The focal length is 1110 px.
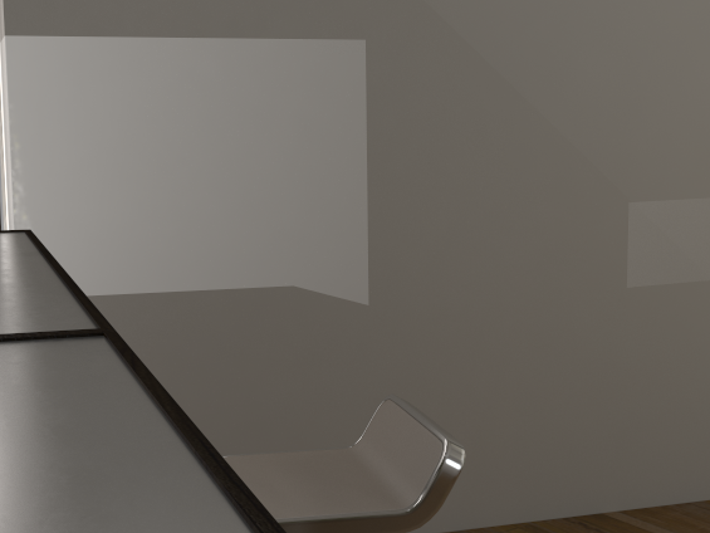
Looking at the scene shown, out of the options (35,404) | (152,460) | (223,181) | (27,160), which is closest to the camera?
(152,460)

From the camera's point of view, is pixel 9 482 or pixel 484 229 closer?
pixel 9 482

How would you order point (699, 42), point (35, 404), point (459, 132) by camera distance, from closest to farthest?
point (35, 404), point (459, 132), point (699, 42)

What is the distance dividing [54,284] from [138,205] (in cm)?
156

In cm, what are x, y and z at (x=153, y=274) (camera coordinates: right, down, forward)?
(-61, 2, 338)

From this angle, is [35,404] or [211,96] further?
[211,96]

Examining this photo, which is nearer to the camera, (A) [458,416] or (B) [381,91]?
(B) [381,91]

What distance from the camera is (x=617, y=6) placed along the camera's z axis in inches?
150

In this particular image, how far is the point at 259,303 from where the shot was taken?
3505 millimetres

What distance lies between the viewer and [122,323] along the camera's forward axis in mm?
3360

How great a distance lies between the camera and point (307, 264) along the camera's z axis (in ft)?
11.6

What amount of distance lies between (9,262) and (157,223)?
1.27 m

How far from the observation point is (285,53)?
3440mm

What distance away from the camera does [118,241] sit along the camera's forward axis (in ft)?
10.9

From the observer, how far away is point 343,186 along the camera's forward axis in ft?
11.7

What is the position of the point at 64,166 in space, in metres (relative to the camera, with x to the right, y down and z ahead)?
(-0.85, -0.29, 3.25)

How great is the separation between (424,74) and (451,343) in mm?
890

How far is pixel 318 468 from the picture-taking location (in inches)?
82.9

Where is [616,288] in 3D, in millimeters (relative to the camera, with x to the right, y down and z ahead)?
(913, 78, 3950)

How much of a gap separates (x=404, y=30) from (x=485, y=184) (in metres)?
0.57

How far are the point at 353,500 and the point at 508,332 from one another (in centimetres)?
198

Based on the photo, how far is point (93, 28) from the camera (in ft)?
10.6

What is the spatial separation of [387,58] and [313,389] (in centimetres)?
108
